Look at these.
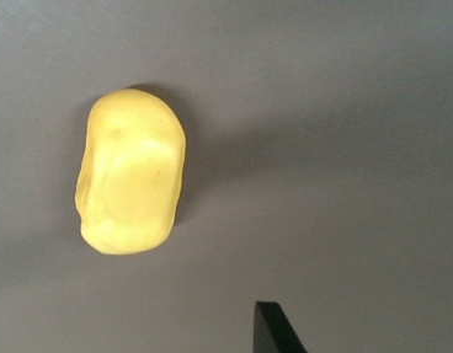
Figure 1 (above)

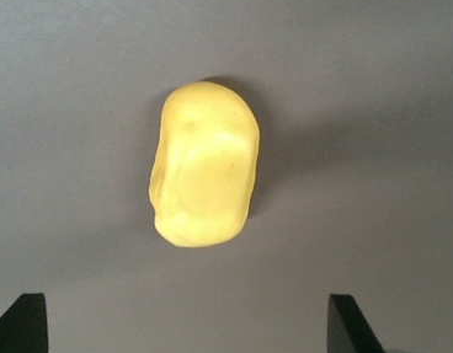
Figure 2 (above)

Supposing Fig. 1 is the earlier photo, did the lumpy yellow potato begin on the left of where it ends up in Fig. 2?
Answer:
Yes.
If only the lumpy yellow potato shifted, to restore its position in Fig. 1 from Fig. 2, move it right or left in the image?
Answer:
Left.
